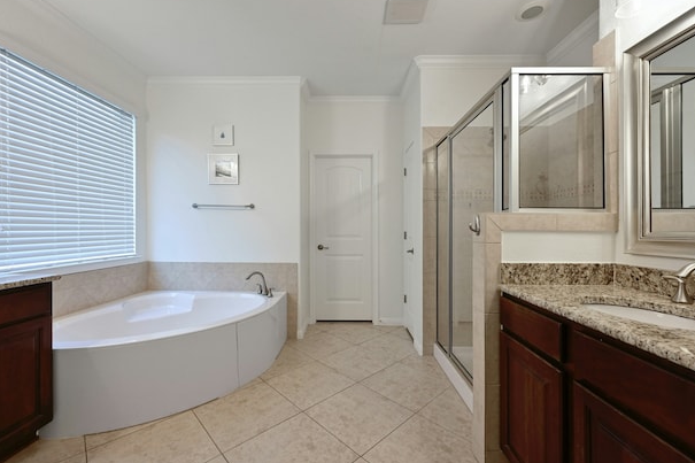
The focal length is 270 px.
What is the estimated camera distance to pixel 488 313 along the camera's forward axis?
4.05ft

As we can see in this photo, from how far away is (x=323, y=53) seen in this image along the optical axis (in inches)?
87.0

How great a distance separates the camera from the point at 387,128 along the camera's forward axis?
306 centimetres

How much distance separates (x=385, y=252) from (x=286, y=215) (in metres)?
1.18

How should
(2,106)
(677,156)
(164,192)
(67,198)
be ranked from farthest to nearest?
1. (164,192)
2. (67,198)
3. (2,106)
4. (677,156)

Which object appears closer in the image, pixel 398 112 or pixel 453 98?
pixel 453 98

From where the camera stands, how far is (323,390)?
6.08 feet

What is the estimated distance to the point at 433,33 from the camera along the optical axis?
1.99 m

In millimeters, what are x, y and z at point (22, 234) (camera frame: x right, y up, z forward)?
(-2015, -19, 1662)

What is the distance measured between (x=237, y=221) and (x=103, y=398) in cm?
159

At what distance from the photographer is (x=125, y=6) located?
1.73 metres

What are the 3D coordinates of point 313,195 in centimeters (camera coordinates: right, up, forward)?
(-40, 41, 312)

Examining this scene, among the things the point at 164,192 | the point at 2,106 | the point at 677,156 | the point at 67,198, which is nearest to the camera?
the point at 677,156

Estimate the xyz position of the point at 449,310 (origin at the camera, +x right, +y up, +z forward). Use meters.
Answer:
(0.79, -0.61, 2.13)

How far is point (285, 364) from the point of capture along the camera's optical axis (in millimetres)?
2177

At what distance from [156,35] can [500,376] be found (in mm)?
3079

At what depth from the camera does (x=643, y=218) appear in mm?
1121

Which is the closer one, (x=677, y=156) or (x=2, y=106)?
(x=677, y=156)

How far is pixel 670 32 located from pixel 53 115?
3342mm

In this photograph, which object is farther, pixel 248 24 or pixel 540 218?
pixel 248 24

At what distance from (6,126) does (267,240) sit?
180 cm

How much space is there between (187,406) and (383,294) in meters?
2.02

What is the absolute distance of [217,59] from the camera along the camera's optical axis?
2.29m
